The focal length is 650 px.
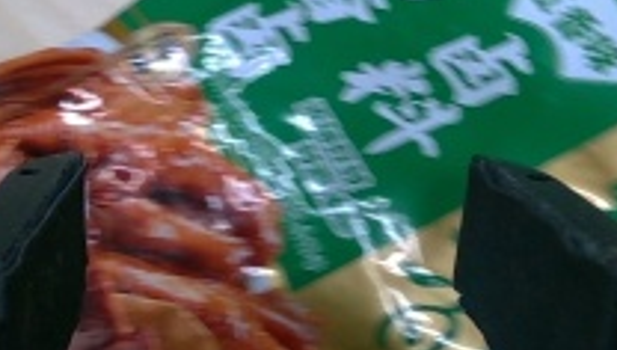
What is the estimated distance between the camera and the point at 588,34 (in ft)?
0.578

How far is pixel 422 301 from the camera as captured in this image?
0.150 m

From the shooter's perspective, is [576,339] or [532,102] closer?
[576,339]

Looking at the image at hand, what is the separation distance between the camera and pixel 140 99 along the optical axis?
0.542 feet

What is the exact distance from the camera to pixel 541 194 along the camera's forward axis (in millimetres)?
91

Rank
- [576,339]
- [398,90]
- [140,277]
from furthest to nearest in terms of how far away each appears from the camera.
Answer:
[398,90]
[140,277]
[576,339]

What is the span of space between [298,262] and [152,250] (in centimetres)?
3.4

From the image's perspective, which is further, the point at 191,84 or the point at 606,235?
the point at 191,84

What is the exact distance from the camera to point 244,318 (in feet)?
0.475

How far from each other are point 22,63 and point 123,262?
73mm

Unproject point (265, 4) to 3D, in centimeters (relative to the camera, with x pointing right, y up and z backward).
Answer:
(-1.2, 4.7, -17.7)

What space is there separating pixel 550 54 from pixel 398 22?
0.127ft

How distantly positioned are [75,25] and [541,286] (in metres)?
0.155

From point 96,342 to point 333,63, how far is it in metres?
0.091

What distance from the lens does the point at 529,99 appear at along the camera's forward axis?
0.169m

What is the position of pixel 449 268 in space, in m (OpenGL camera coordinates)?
(0.031, -0.021, -0.153)

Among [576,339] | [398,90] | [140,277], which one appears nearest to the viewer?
[576,339]

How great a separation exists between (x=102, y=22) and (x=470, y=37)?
0.105 meters

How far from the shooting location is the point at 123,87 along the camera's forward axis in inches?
6.59

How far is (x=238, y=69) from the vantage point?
16.9 cm

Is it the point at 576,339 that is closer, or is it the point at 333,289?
the point at 576,339

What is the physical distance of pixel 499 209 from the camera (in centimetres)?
9.4

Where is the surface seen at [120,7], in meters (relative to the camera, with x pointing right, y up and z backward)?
(-0.058, 0.052, -0.190)
